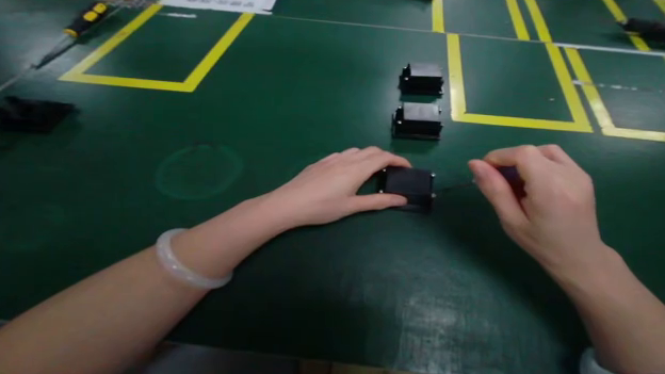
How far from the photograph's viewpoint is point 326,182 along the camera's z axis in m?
0.306

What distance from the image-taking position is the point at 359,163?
0.321 metres

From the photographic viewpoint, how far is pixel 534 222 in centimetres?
21.2

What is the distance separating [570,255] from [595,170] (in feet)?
0.783

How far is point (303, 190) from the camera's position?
0.303 metres

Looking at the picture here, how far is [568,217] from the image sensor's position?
198 mm

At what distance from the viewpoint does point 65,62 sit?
0.508m

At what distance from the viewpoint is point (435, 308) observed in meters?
0.307

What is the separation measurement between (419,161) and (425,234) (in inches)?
4.44

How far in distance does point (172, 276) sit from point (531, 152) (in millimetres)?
272

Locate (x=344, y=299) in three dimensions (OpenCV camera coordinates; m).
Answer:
(0.012, 0.121, 0.316)

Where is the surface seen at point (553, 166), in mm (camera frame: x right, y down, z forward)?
(135, -16, 194)

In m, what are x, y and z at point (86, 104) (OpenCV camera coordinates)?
(-0.321, -0.147, 0.459)

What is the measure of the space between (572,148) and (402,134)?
0.719ft

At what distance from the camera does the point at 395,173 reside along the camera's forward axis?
0.340 metres

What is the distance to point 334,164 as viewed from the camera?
1.060ft
